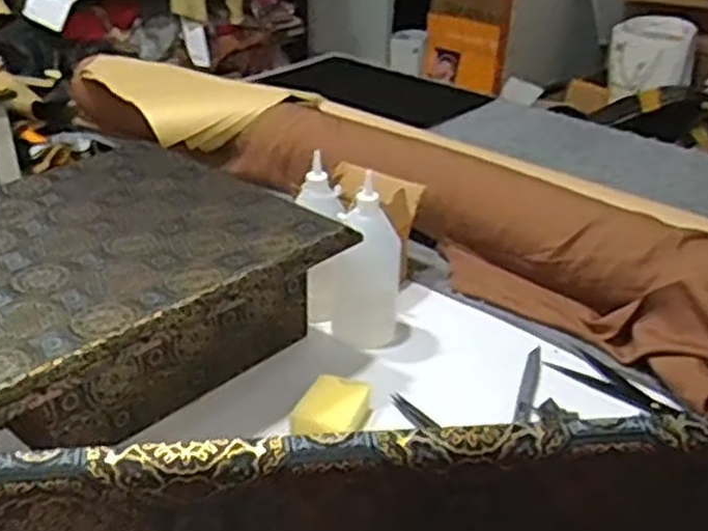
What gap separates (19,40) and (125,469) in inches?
82.93

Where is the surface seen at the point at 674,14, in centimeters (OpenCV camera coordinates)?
(91.8, -70.6, 248.6)

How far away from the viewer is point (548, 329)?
3.106 feet

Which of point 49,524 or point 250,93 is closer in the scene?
point 49,524

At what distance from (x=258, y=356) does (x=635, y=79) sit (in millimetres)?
2022

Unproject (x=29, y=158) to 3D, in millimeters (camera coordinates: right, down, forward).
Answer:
(-814, -258, 2014)

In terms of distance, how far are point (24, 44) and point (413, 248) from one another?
145.4 centimetres

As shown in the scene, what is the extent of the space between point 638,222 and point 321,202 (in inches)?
14.56

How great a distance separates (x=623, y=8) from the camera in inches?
106.75

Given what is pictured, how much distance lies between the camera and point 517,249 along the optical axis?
101.8 centimetres

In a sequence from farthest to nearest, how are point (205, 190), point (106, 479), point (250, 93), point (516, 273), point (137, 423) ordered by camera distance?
1. point (250, 93)
2. point (516, 273)
3. point (205, 190)
4. point (137, 423)
5. point (106, 479)

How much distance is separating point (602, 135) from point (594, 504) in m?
1.274

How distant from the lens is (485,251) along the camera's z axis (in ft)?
3.456

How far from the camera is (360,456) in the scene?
0.266m

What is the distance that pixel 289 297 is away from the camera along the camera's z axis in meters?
0.889

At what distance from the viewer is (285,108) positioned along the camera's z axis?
4.159ft

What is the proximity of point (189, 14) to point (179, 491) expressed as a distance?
2.338m

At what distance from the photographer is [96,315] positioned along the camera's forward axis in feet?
2.142

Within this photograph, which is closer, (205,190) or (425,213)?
(205,190)

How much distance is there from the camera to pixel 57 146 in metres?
2.065

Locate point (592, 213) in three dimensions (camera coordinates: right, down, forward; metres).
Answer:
(0.285, -0.057, 0.998)

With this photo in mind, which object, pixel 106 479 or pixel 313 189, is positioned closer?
pixel 106 479

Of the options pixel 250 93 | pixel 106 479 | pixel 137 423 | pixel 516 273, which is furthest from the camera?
pixel 250 93
